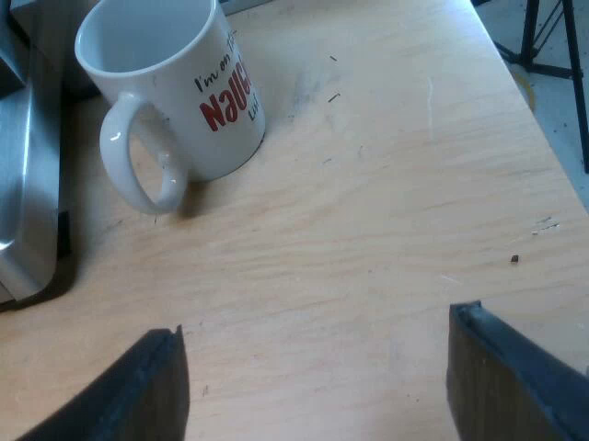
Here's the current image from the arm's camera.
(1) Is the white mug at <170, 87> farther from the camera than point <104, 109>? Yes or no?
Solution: No
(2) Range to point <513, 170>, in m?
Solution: I'd say 0.310m.
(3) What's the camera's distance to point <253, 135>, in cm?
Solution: I'd say 35.0cm.
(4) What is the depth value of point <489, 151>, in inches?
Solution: 12.6in, roughly.
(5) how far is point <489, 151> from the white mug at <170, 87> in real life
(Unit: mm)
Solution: Approximately 178mm.
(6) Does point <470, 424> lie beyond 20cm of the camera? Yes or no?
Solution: No
